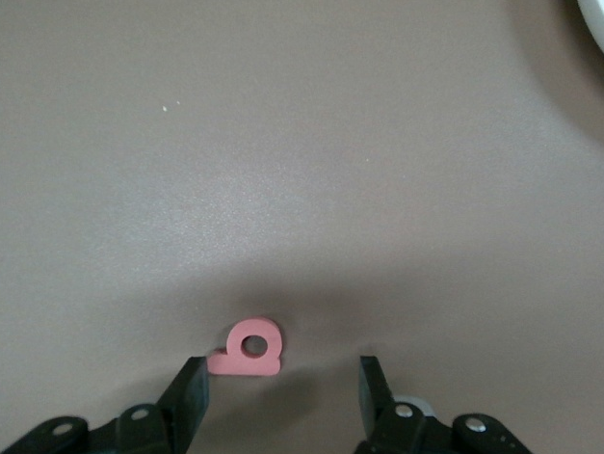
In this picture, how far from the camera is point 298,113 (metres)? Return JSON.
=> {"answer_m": 0.186}
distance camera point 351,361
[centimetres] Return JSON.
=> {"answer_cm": 17.8}
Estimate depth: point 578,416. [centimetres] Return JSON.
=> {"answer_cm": 18.6}
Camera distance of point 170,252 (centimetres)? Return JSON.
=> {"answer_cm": 17.5}
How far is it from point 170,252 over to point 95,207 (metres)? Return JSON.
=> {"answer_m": 0.040}
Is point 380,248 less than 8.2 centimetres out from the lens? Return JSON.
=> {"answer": false}
